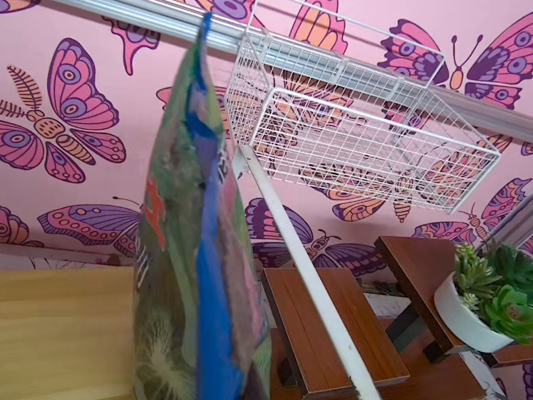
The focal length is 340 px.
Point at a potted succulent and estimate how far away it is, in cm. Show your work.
Position in the image: (490, 297)
Edge pixels: (471, 346), (515, 248)
Apparent size = √((515 − 471)² + (346 − 248)²) = 107 px
Actual size ≈ 11.5 cm
Depth = focal length × actual size / apparent size = 340 × 11.5 / 107 = 36.5 cm
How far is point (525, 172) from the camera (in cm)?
63.5
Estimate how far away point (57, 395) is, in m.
0.243
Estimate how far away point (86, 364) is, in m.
0.263
